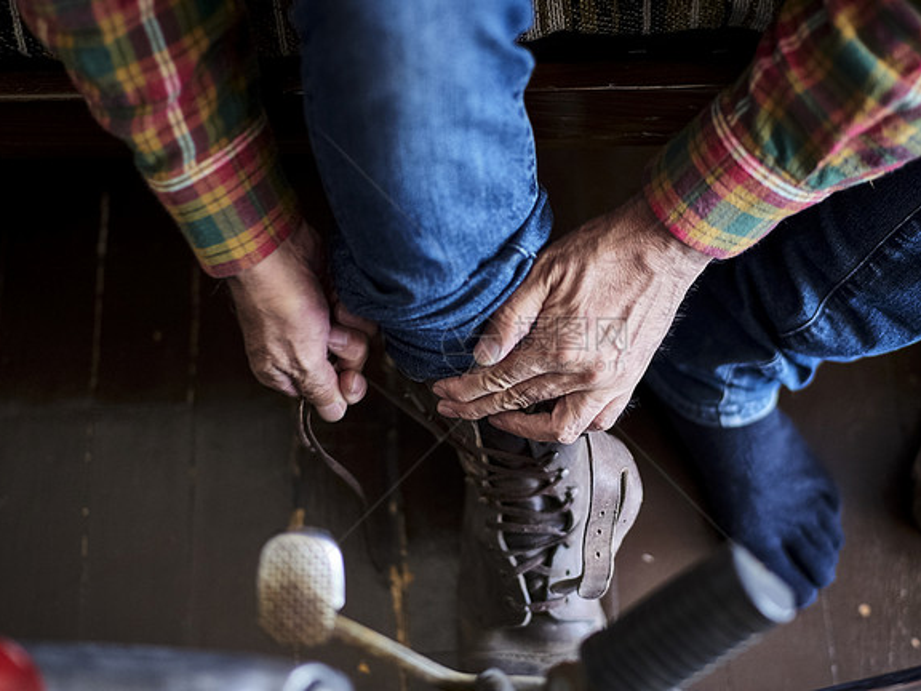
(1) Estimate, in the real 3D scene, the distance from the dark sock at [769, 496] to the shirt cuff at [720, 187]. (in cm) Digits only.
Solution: 37
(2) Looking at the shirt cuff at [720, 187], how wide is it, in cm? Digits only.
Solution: 9
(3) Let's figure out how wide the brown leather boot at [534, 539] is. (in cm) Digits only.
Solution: 12
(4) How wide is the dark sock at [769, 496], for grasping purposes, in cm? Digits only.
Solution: 9
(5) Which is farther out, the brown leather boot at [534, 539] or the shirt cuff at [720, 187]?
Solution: brown leather boot
